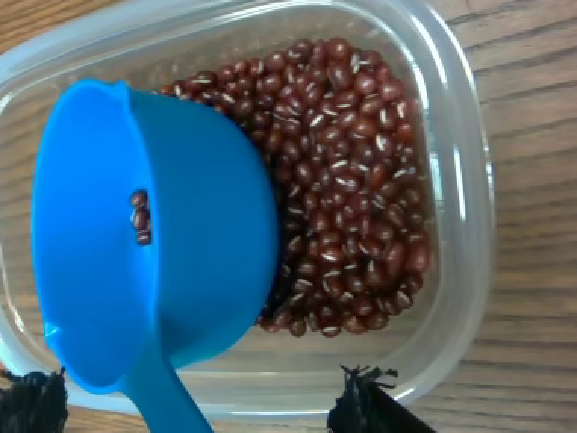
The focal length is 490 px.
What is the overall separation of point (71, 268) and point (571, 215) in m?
0.165

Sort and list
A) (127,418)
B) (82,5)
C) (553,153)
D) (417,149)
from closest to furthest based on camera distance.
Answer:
(417,149) → (553,153) → (82,5) → (127,418)

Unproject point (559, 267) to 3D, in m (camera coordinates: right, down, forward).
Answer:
(0.089, 0.017, 0.180)

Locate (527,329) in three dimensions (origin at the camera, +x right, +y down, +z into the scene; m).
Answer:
(0.081, 0.039, 0.185)

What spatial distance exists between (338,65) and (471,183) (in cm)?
5.6

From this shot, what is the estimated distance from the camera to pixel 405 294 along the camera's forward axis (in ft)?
0.487

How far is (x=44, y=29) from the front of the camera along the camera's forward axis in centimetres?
21.5

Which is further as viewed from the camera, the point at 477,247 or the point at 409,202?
the point at 409,202

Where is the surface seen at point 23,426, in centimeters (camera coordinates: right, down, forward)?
(-3.9, 3.1, 6.7)

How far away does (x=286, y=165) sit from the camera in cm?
16.2

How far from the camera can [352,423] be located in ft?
0.297

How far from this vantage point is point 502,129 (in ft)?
0.585

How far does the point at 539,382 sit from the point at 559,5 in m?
0.125

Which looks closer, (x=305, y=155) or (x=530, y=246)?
(x=305, y=155)

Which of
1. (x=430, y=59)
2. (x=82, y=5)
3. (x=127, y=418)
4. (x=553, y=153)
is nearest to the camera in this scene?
(x=430, y=59)

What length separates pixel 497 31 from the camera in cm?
17.5

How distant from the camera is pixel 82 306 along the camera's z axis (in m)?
0.150

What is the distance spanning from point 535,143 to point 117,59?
138 mm

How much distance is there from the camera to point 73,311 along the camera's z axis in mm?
147

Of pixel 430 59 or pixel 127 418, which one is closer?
pixel 430 59

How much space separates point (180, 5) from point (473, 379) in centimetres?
16.3

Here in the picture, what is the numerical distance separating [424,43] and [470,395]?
0.136 meters

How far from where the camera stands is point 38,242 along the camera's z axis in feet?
0.485
